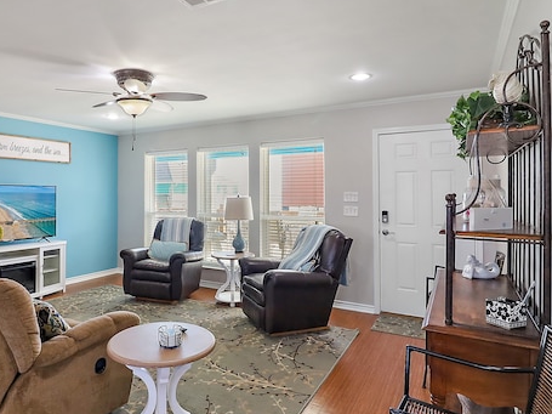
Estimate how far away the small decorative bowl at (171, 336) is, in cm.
199.8
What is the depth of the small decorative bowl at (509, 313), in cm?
156.7
